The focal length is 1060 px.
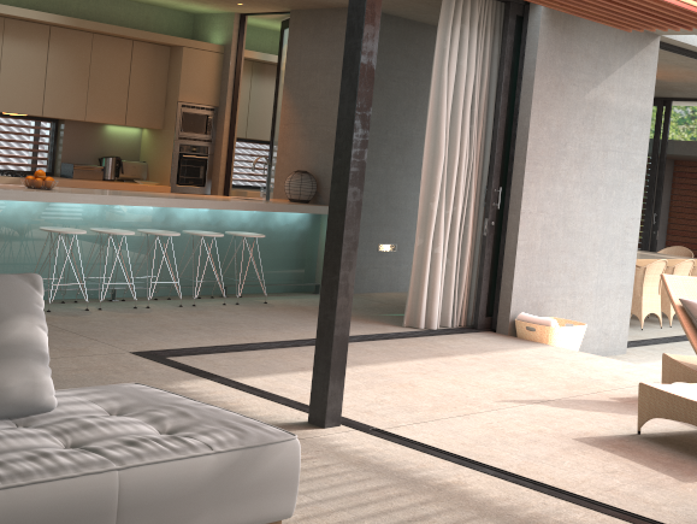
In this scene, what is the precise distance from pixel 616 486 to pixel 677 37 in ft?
23.7

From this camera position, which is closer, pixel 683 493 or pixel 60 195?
pixel 683 493

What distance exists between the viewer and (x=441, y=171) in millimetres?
9128

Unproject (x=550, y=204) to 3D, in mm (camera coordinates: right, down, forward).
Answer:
(1833, -532, 9800)

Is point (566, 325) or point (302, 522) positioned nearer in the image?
point (302, 522)

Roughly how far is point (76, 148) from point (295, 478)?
8493 millimetres

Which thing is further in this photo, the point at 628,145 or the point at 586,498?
the point at 628,145

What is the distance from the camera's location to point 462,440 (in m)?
5.70

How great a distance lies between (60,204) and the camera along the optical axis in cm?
865

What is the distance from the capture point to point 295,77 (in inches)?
446

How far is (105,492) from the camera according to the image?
3181mm

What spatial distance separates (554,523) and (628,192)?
6914 millimetres

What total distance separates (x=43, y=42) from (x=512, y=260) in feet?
17.0

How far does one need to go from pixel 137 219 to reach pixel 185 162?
110 inches

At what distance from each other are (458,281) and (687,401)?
369 cm

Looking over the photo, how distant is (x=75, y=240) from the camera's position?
8807 mm

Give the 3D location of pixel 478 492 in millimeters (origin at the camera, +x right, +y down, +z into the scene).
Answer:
(560, 995, 4748)

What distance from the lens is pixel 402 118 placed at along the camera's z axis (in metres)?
11.5

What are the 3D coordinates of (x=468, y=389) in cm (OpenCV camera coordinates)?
(77, 82, 702)

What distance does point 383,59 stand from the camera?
11.1 meters

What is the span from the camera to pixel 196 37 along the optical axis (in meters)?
12.4

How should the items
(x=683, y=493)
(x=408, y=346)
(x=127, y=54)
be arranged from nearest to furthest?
(x=683, y=493), (x=408, y=346), (x=127, y=54)

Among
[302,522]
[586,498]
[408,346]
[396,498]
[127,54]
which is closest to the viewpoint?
[302,522]
